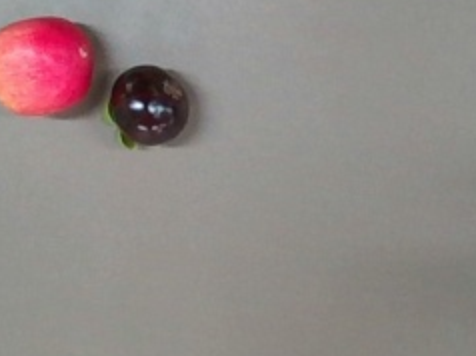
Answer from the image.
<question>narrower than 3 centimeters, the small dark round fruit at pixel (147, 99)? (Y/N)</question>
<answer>N.</answer>
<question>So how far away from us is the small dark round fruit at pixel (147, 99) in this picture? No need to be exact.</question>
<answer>0.57 meters.</answer>
